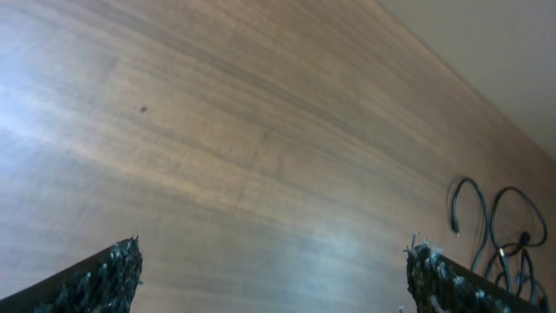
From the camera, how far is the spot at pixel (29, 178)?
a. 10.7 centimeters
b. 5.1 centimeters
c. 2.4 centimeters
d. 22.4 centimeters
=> d
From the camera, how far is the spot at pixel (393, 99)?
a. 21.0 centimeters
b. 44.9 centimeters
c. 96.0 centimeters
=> b
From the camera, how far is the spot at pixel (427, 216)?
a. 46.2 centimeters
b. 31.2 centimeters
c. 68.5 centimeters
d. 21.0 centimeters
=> a
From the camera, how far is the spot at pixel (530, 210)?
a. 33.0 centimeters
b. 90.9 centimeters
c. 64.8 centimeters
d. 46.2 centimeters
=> c
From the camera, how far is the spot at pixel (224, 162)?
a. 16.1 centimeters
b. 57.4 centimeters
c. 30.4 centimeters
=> c
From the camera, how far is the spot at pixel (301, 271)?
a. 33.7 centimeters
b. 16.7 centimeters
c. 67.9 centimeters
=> a
